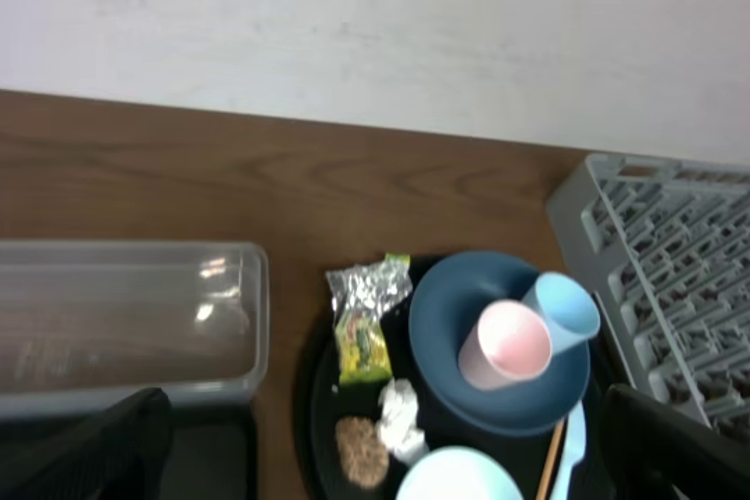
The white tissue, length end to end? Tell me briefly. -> My estimate is 7 centimetres.
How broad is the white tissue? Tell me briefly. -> Maybe 4 centimetres.
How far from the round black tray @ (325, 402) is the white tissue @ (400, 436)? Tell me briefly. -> My estimate is 8 centimetres.
